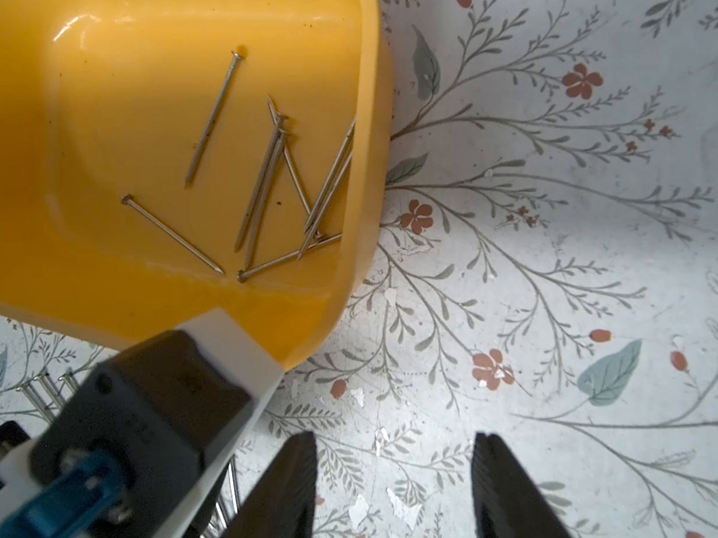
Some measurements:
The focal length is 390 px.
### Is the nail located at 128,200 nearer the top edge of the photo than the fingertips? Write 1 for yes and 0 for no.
1

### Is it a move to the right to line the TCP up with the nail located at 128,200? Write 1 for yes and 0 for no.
0

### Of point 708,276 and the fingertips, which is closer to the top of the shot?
point 708,276

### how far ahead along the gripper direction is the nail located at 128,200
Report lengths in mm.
150 mm

